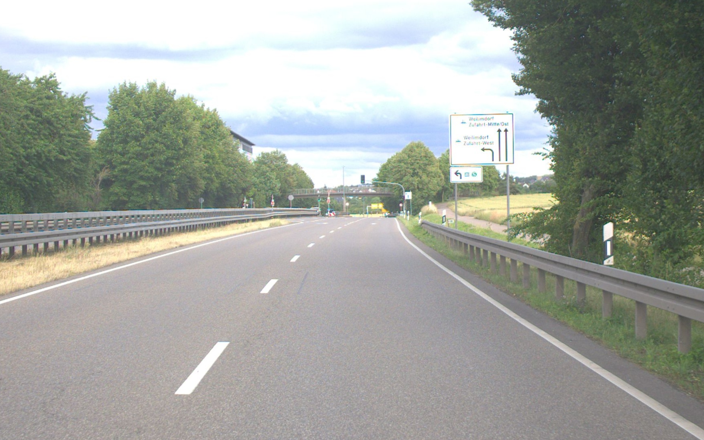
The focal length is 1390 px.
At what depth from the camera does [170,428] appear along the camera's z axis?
9181 millimetres

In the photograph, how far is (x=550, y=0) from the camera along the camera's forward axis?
30362mm

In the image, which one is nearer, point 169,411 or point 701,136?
point 169,411

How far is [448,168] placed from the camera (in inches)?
2138

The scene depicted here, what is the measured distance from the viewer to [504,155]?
5395 cm

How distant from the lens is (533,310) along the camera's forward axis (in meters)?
19.6

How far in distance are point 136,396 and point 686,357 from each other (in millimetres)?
5969

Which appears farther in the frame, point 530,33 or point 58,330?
point 530,33

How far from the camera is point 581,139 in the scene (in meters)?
36.4

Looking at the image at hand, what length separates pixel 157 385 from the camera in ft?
37.3

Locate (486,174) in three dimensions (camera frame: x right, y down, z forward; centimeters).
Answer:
(522, -177, 5404)

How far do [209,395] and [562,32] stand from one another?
2158cm

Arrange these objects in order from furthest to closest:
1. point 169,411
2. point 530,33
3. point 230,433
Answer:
point 530,33 > point 169,411 > point 230,433

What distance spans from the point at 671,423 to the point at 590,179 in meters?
24.8

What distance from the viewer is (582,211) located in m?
34.9

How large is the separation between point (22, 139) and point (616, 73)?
49.4 m

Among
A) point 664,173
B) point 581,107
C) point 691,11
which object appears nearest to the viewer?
point 691,11

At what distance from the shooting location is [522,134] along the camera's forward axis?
53.9 metres

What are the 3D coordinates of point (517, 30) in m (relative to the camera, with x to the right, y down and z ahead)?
(4.18, -4.77, 35.17)

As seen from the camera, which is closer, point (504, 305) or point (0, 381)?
point (0, 381)

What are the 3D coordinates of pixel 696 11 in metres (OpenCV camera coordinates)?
(4.96, -2.97, 20.00)

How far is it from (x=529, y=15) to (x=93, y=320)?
18201 mm

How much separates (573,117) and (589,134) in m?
3.46
